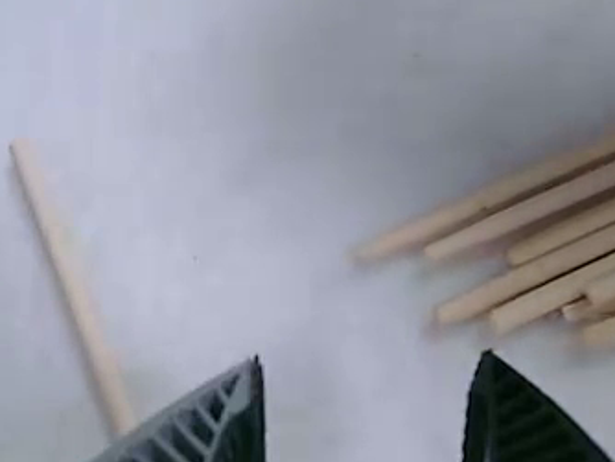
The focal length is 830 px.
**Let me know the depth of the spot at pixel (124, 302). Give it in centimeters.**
21.2 centimeters

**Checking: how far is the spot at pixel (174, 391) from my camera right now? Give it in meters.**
0.200 meters

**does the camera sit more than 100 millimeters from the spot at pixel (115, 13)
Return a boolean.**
true

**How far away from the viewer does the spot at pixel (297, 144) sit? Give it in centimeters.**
21.7 centimeters

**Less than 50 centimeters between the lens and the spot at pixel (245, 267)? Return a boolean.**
true

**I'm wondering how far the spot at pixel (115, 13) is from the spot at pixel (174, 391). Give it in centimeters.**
11.8 centimeters

